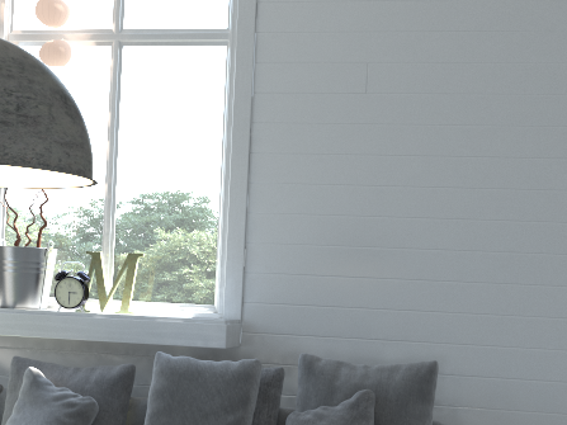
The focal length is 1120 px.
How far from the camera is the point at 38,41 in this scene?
19.5ft

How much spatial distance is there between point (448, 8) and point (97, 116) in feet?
6.06

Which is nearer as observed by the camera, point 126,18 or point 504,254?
point 504,254

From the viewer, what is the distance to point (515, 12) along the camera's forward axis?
5.41 meters

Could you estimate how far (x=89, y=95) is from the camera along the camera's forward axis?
19.3 feet

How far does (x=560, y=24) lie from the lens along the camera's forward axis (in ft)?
17.6

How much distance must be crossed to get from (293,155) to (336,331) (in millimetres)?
889

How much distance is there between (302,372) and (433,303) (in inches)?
29.9

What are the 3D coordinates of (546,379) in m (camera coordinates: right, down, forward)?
(1.23, 0.78, 5.24)

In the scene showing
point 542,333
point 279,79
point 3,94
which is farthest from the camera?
point 279,79

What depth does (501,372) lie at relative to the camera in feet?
17.3

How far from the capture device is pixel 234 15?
5.70 meters

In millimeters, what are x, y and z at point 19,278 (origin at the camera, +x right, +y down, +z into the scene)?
(-1308, 326, 5533)

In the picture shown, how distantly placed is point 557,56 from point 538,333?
129 centimetres

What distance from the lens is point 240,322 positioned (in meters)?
5.54

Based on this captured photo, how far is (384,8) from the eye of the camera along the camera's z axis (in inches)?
218

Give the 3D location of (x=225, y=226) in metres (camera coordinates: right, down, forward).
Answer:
(-0.29, 0.07, 5.62)

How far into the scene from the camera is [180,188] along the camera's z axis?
5737 millimetres

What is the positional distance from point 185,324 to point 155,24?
1586 mm

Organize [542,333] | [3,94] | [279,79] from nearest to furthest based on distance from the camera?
1. [3,94]
2. [542,333]
3. [279,79]

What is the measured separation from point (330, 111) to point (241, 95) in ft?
1.48

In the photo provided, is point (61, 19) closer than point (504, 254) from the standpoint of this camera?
No
